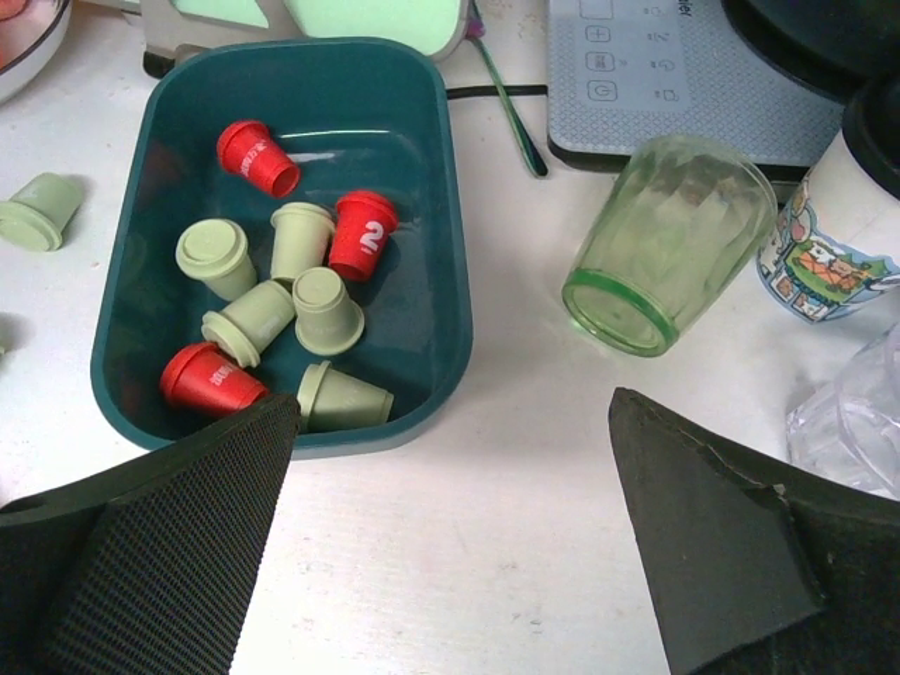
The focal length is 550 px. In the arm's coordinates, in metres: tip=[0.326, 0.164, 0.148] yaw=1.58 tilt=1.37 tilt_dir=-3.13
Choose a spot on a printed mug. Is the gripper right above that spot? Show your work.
Printed mug: pixel (844, 225)
Where the gripper would land: (450, 511)
Offset right in the image ~ 0.188 m
Offset up in the image ~ 0.115 m
Image right, in the arm's axes = (cos(yaw), sin(yaw)) = (cos(1.58), sin(1.58)) = (-0.009, 1.000)
Image up, in the arm's axes = (-sin(yaw), cos(yaw)) = (-1.000, -0.009)
Move = offset right * image right + offset up * image up = 0.188 * (-0.009, 1.000) + 0.115 * (-1.000, -0.009) = (-0.117, 0.187) m
New position = tip + move = (0.326, 0.164) + (-0.117, 0.187) = (0.209, 0.351) m
Distance to move = sqrt((-0.117)**2 + 0.187**2) = 0.221 m
Lined up (within 0.02 m)? 0.221 >= 0.02, so no
